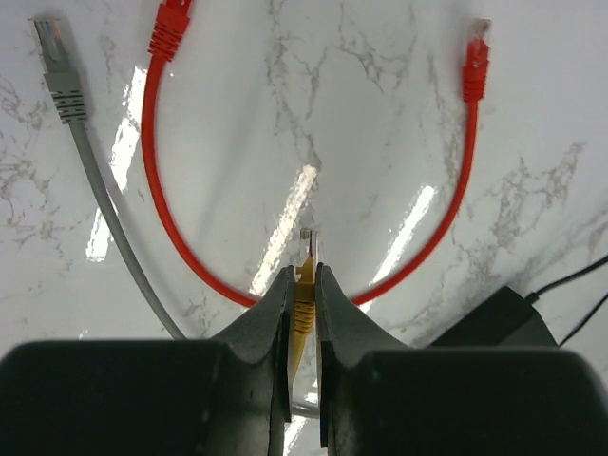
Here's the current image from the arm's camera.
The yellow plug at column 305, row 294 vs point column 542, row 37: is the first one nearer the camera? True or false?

True.

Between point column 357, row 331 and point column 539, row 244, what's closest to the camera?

Point column 357, row 331.

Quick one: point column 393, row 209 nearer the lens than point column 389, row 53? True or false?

False.

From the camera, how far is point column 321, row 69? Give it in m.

0.199 meters.

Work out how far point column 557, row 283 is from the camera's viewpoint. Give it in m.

0.301 meters.

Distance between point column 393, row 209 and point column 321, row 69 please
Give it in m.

0.101 meters.

